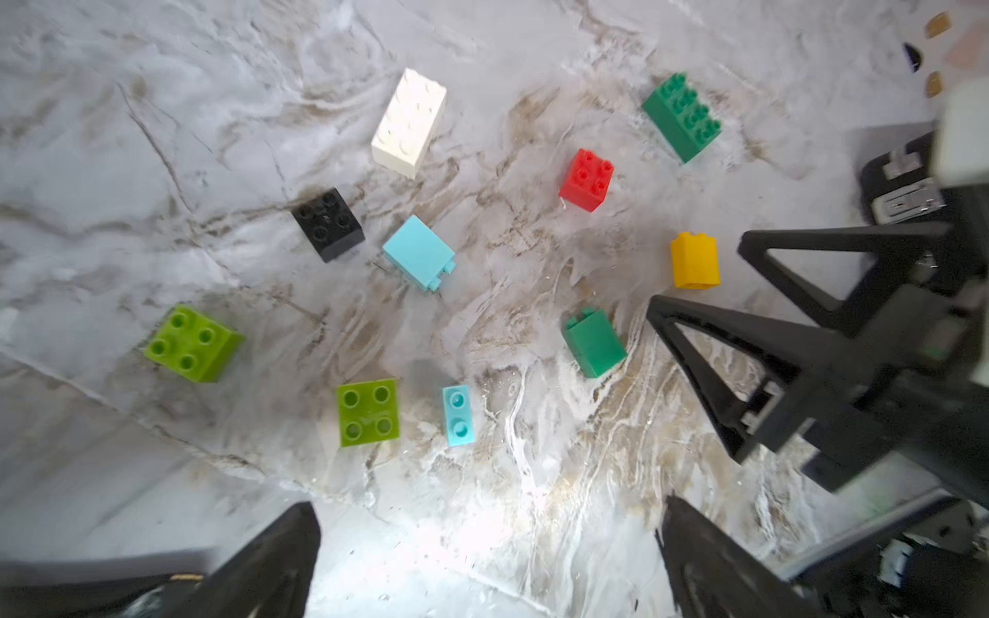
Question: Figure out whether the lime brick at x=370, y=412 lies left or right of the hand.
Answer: Left.

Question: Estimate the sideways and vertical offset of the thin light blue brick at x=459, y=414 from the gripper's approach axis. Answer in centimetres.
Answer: Left: 1.7 centimeters; down: 5.0 centimeters.

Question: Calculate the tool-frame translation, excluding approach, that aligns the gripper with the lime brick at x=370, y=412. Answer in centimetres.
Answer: Left: 6.6 centimeters; down: 4.2 centimeters.

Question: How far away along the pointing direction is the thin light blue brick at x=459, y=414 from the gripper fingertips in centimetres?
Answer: Approx. 9.6 centimeters.

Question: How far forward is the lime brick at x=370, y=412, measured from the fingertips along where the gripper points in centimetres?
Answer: Approx. 8.9 centimeters.

